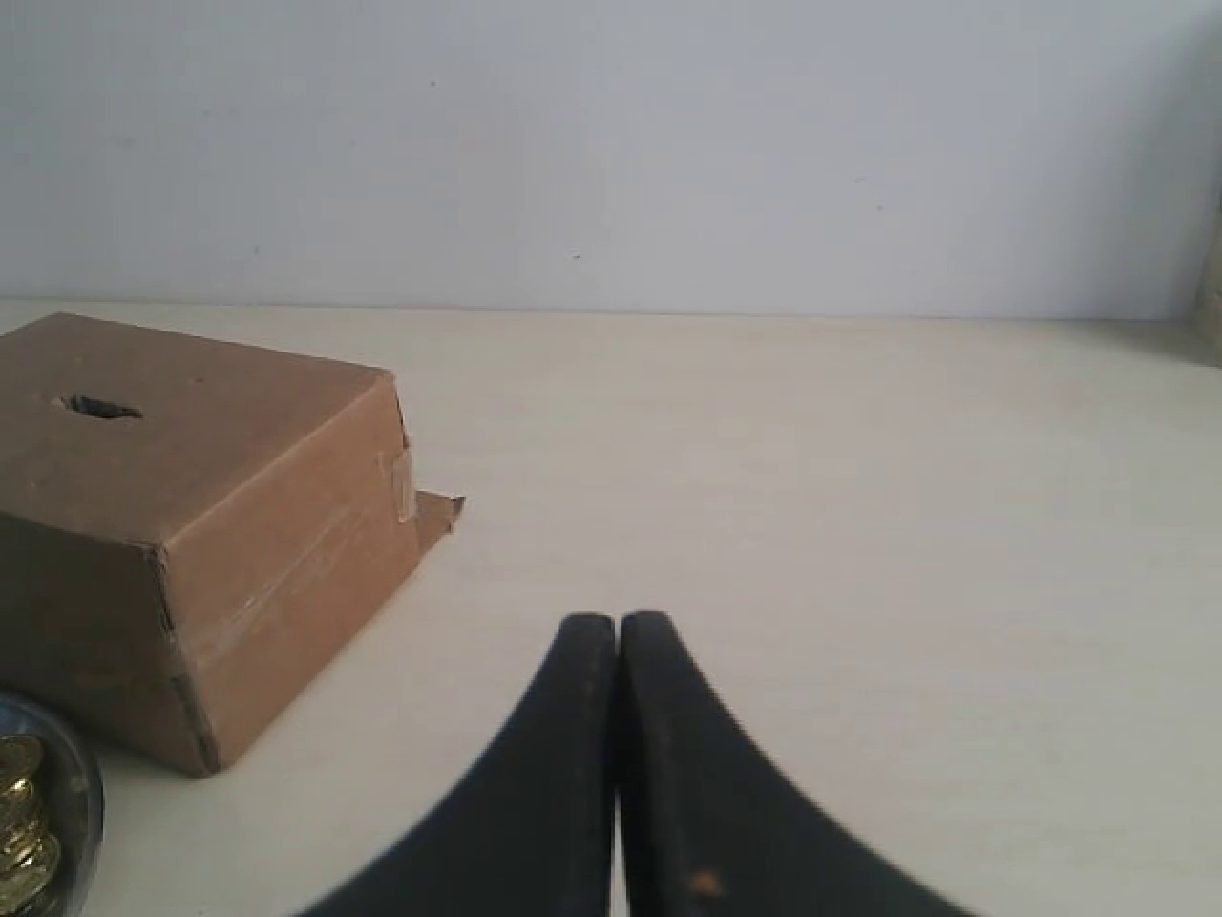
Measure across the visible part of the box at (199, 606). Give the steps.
Actual size ~ 17.0 cm
Edges: (172, 767), (244, 347)
Apparent size = sqrt((244 - 172)**2 + (767 - 347)**2) = 426 px
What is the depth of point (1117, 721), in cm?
35.9
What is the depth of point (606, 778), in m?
0.09
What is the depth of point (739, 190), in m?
0.65
